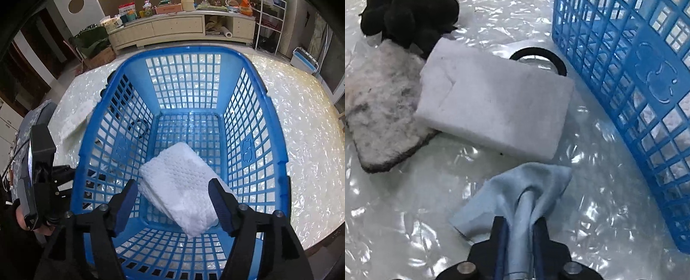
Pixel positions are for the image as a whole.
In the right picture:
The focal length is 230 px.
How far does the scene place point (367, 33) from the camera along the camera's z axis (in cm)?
15.9

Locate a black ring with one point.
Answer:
(540,58)

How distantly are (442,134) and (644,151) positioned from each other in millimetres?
132

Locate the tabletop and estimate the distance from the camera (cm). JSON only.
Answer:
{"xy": [362, 249], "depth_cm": 11.1}

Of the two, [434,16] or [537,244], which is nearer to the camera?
[537,244]

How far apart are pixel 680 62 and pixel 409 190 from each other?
15.9 cm

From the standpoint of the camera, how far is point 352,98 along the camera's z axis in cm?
13.5

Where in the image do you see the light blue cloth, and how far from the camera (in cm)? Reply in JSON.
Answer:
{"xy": [514, 200], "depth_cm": 11.8}

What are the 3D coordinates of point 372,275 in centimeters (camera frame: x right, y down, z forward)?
(-9.1, 8.2, 10.5)

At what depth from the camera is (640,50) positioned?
97mm

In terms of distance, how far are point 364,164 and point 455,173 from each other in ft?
0.198

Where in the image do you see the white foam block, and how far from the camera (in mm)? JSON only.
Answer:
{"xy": [496, 109], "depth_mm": 128}

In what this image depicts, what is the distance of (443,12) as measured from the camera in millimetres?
155

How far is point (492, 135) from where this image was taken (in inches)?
4.94

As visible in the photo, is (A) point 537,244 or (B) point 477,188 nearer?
(A) point 537,244

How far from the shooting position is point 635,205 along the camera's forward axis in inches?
5.36

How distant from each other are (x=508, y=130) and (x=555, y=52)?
10.1 cm

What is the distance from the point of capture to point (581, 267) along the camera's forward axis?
2.82 inches

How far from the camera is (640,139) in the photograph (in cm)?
13.3

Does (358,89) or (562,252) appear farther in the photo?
(358,89)

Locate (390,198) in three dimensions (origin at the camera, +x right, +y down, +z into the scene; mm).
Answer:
(-81, 36, 128)
